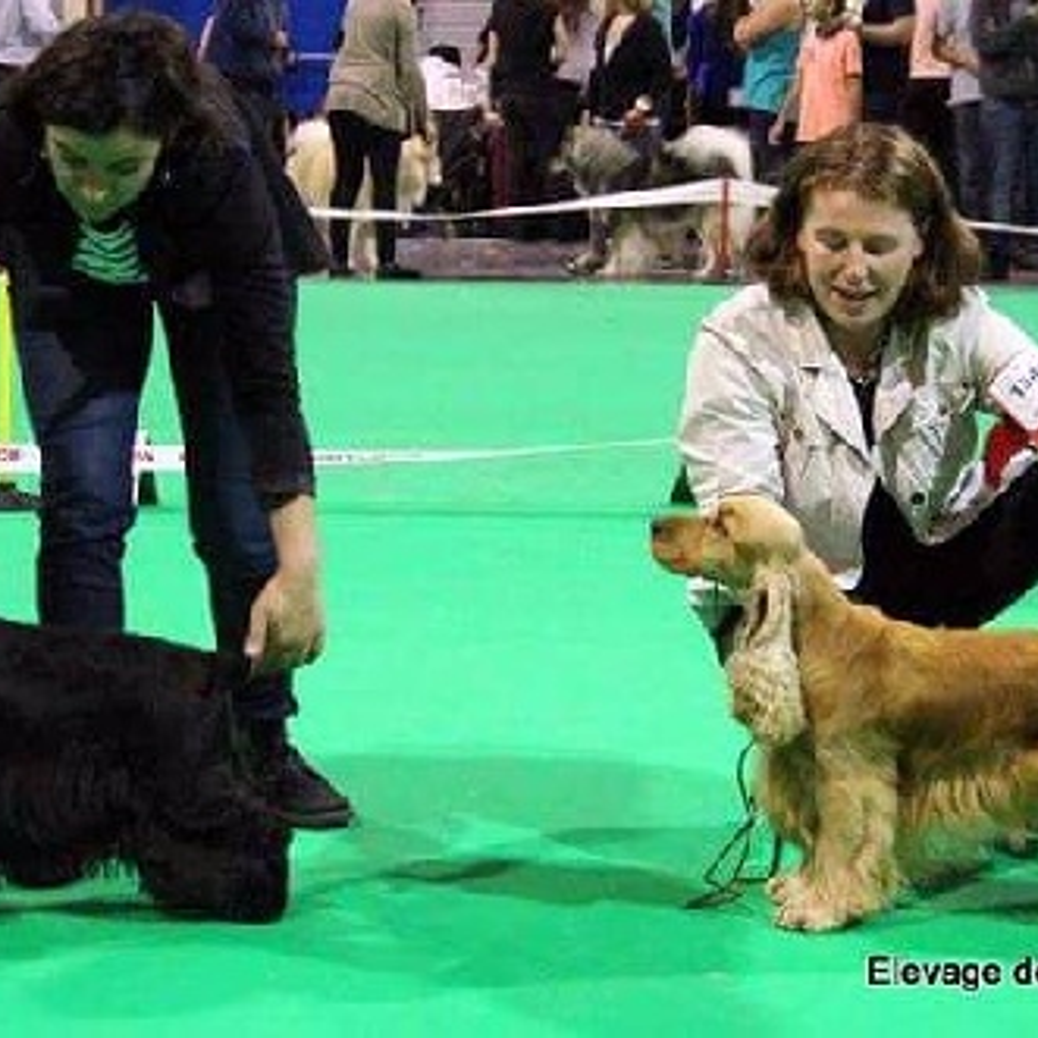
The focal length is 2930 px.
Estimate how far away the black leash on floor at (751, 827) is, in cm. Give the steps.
Edges: (753, 741), (694, 910)
Actual size ≈ 22.2 cm
Size in pixels = √((753 - 694)² + (910 - 741)²) = 179 px
Depth = focal length · actual size / size in pixels = 2930 · 22.2 / 179 = 363.4 cm
